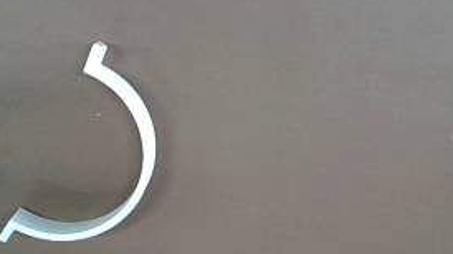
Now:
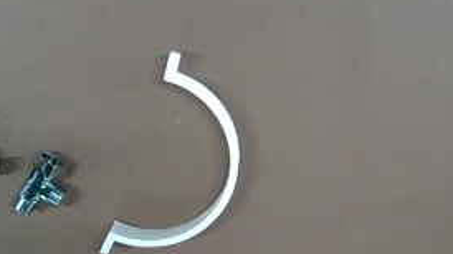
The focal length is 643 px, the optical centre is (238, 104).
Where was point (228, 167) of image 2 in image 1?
[141, 168]
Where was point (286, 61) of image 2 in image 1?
[215, 68]
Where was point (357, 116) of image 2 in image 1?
[282, 134]
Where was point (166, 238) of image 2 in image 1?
[68, 233]
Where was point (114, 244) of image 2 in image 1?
[14, 233]
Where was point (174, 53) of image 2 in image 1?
[99, 45]
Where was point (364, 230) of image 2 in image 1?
[274, 250]
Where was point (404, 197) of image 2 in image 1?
[319, 222]
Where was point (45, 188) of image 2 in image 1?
out of view
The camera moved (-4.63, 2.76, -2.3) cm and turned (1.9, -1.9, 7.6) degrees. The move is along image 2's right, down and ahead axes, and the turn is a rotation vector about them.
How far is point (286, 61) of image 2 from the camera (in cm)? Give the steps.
Same point in image 1: (215, 68)
Lens distortion: small
Corrected for the turn = (215, 68) rotated by (-1.9, 1.9, -7.6) degrees = (233, 91)
Parallax in x = 233 - 286 = -53 px
Pixels from centre = 233 - 238 = -5 px
Depth = (focal length · move right - pixels from centre · move ahead) / parallax = (643 · (-4.63) - (-5) · (-2.3)) / (-53) = (-2977.09 - 11.5) / (-53) = -2988.59 / (-53) = 56.4 cm
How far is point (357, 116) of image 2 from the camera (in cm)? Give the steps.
Same point in image 1: (282, 134)
Lens distortion: small
Corrected for the turn = (282, 134) rotated by (-1.9, 1.9, -7.6) degrees = (309, 148)
Parallax in x = 309 - 357 = -48 px
Pixels from centre = 309 - 238 = 71 px
Depth = (focal length · move right - pixels from centre · move ahead) / parallax = (643 · (-4.63) - 71 · (-2.3)) / (-48) = (-2977.09 - (-163.3)) / (-48) = -2813.79 / (-48) = 58.6 cm
